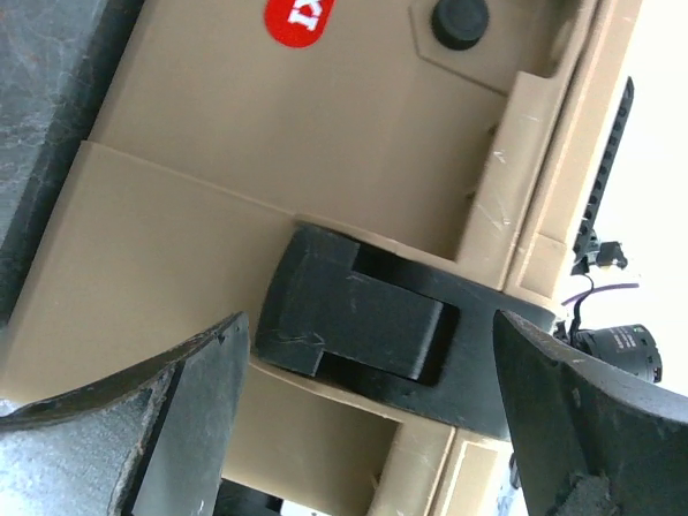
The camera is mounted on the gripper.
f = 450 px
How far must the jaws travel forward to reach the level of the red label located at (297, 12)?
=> Still 4.6 inches.
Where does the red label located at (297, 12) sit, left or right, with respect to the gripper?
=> Left, I think.
